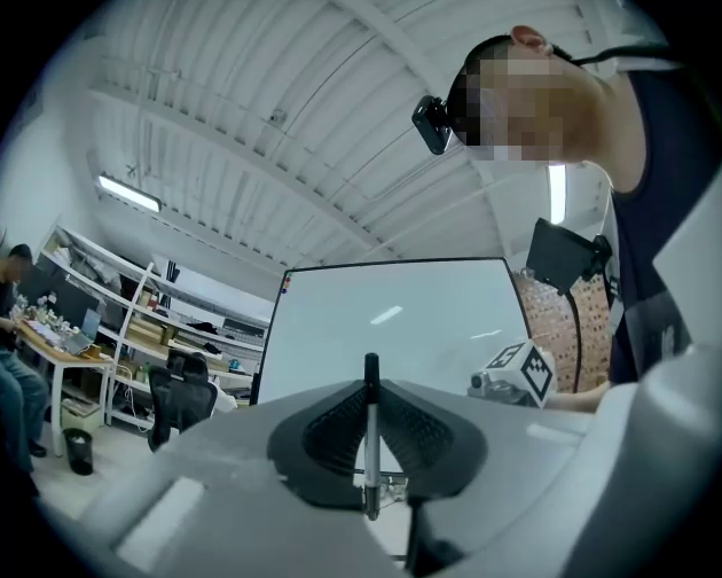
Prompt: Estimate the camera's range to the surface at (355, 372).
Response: Roughly 61.4 cm from the viewpoint.

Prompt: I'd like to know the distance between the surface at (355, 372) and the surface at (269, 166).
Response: I'd say 185.0 cm.

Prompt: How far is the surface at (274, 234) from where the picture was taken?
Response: Somewhere near 222.9 cm.

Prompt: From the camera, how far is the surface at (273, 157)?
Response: 134.0 cm or so.

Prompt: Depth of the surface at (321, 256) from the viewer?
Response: Close to 261.9 cm.

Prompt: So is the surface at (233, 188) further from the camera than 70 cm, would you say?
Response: Yep.

